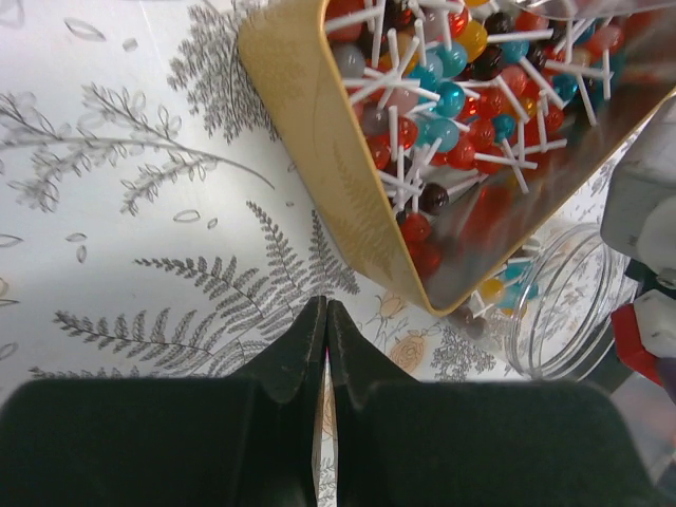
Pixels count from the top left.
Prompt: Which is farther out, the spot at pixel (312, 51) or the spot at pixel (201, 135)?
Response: the spot at pixel (201, 135)

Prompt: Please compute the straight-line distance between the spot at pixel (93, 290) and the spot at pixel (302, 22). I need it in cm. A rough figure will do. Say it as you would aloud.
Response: ten centimetres

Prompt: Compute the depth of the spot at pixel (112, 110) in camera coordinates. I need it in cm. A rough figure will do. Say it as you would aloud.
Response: twelve centimetres

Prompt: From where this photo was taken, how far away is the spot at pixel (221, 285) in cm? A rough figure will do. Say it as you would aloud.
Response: sixteen centimetres

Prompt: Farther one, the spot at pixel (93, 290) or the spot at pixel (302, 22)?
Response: the spot at pixel (93, 290)

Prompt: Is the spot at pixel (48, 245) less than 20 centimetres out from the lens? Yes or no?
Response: yes

